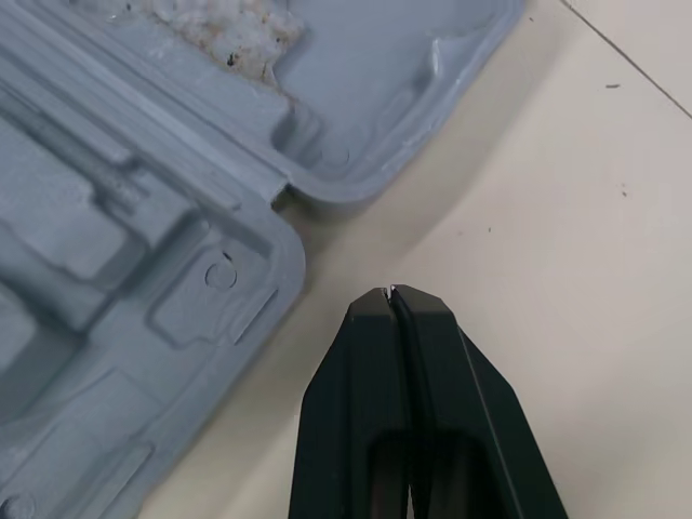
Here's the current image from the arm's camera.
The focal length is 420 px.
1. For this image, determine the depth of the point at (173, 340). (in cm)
10.7 cm
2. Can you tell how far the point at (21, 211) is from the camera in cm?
10.0 cm
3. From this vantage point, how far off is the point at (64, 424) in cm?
10.0 cm
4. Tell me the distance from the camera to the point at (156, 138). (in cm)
10.5 cm
